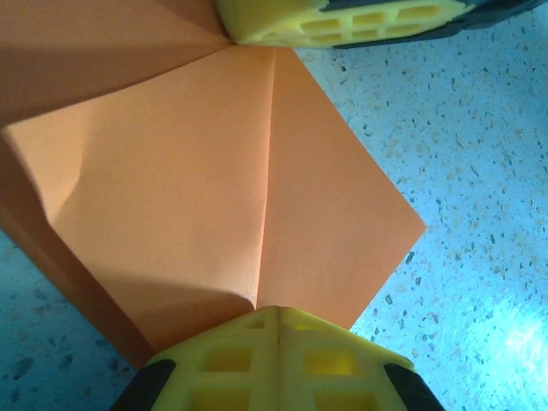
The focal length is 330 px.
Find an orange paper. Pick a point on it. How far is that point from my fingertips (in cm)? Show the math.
Where the fingertips would meet: at (278, 327), depth ≈ 9.3 cm
Orange paper: at (208, 192), depth ≈ 9.1 cm
Forward = object depth - fingertip depth = 9.1 - 9.3 = -0.2 cm
Right of the fingertips ≈ -1.9 cm
Down from the fingertips ≈ -3.8 cm
Straight-line distance = √(forward² + right² + down²) = √((-0.2)² + (-1.9)² + (-3.8)²) = 4.3 cm
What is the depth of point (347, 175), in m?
0.114
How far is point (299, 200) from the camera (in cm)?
10.5
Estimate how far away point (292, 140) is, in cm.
10.6
